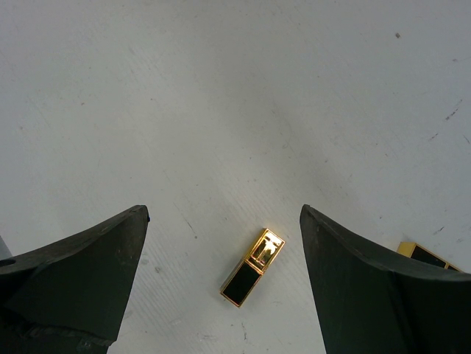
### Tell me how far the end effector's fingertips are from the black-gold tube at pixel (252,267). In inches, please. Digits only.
5.3

